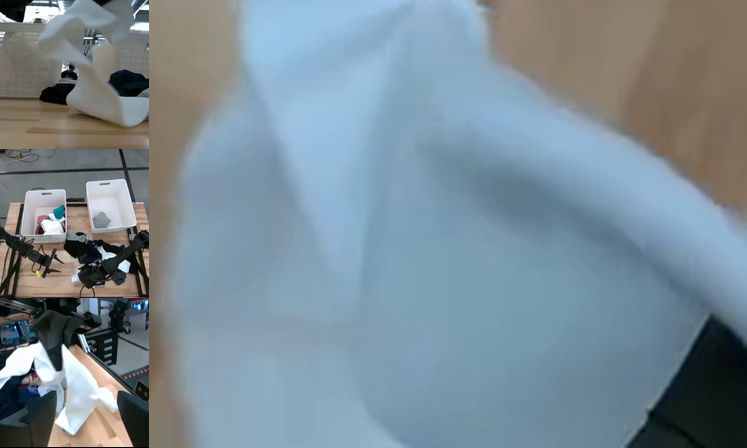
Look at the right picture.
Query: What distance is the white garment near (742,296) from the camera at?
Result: 9.3 centimeters
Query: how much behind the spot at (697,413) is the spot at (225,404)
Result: 15.3 centimeters
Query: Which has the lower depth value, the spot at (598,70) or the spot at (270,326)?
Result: the spot at (270,326)
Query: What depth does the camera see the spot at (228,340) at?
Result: 22.7 centimeters
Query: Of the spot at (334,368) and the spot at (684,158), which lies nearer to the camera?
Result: the spot at (334,368)
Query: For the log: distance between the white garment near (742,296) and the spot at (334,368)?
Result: 14.3 centimeters
